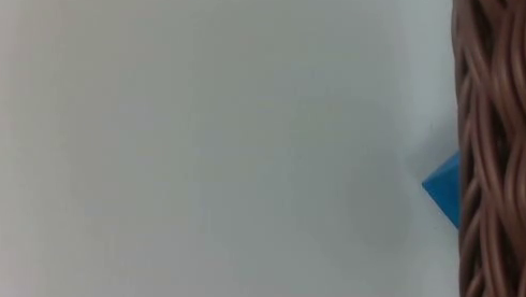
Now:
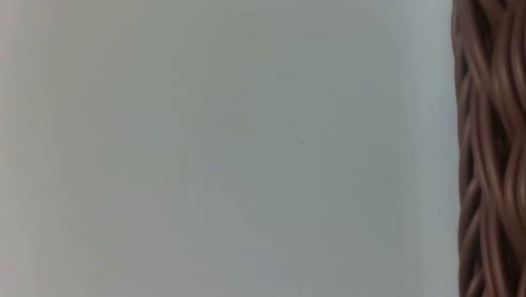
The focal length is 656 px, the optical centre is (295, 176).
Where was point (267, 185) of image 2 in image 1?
[266, 197]
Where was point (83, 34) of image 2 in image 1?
[85, 44]
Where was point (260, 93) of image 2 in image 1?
[260, 104]
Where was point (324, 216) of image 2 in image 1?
[322, 229]
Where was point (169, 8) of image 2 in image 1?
[171, 19]
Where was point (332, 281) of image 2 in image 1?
[328, 293]
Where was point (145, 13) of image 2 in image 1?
[147, 24]
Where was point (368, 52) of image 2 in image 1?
[368, 66]
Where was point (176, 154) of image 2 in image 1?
[175, 164]
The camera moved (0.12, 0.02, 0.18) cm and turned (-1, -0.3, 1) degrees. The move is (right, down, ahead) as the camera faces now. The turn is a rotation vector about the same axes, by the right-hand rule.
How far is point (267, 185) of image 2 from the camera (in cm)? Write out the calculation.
In image 1: (266, 197)
Lens distortion: small
Without the rotation = (266, 197) rotated by (1, 0.3, -1) degrees = (270, 186)
Parallax in x = 270 − 267 = 3 px, too small to triangulate
Depth by eye ≈ 38.9 cm
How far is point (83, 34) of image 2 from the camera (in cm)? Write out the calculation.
In image 1: (85, 44)
Lens distortion: small
Without the rotation = (85, 44) rotated by (1, 0.3, -1) degrees = (86, 36)
Parallax in x = 86 − 83 = 3 px, too small to triangulate
Depth by eye ≈ 38.0 cm
